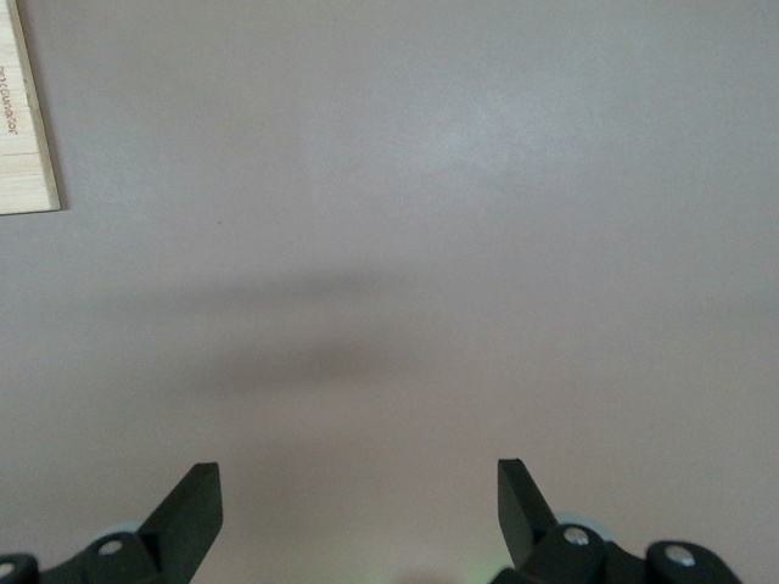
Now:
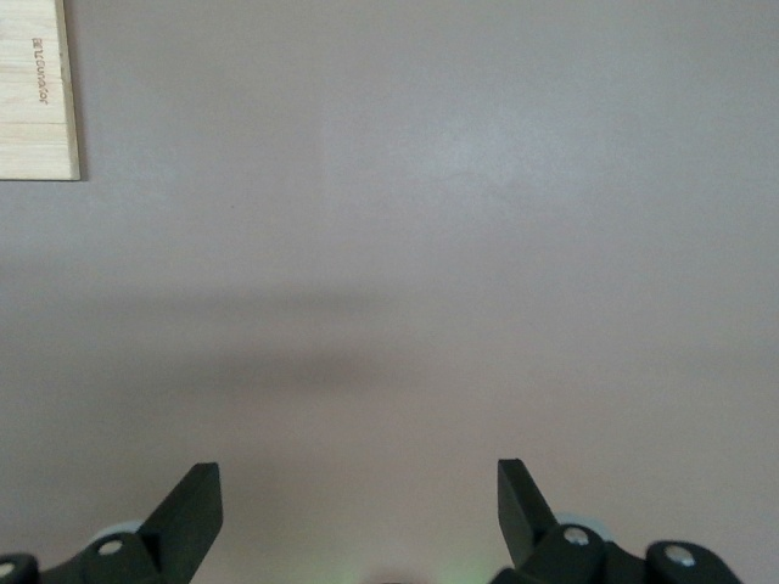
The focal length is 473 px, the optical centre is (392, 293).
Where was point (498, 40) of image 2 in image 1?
[479, 22]
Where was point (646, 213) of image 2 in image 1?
[650, 190]
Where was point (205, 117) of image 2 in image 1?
[181, 132]
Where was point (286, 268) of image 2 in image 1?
[281, 280]
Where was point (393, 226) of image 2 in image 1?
[387, 228]
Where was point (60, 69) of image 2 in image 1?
[26, 97]
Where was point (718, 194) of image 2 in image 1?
[725, 163]
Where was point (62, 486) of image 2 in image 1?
[78, 518]
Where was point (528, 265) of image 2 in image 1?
[531, 256]
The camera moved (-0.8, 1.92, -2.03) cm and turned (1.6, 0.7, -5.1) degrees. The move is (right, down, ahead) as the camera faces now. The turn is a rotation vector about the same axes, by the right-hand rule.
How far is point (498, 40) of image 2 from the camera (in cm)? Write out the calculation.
Same point in image 1: (479, 22)
Lens distortion: small
Corrected for the turn = (479, 22) rotated by (-1.6, -0.7, 5.1) degrees = (495, 48)
Disparity in y = 48 − 40 = 8 px, too small to triangulate
Depth ≈ 52.9 cm
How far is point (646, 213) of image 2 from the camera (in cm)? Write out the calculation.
Same point in image 1: (650, 190)
Lens distortion: small
Corrected for the turn = (650, 190) rotated by (-1.6, -0.7, 5.1) degrees = (649, 227)
Disparity in y = 227 − 213 = 14 px
Pixels from centre = 227 − 293 = -66 px
Depth = (focal length × move down − pixels from centre × move ahead) ÷ disparity = (473 × 1.92 − (-66) × (-2.03)) ÷ 14 = (908.16 − 133.98) ÷ 14 = 774.18 ÷ 14 = 55.3 cm
